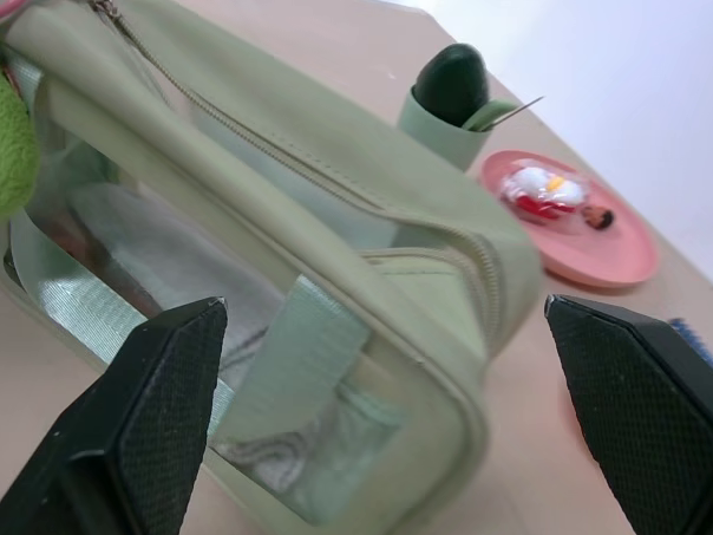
Q1. From the camera, how far is pixel (40, 291)?
A: 8 inches
B: 4 inches
C: 3 inches
A1. A

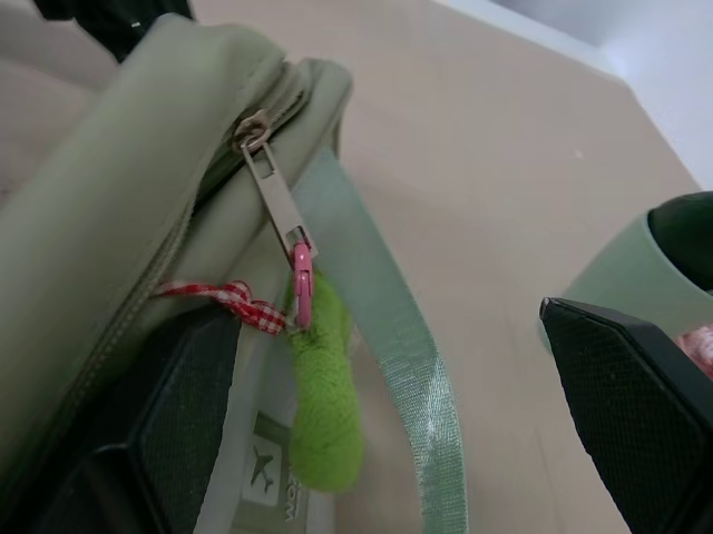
Q2. From the camera, how far is pixel (120, 302)?
A: 3 inches
B: 4 inches
A2. A

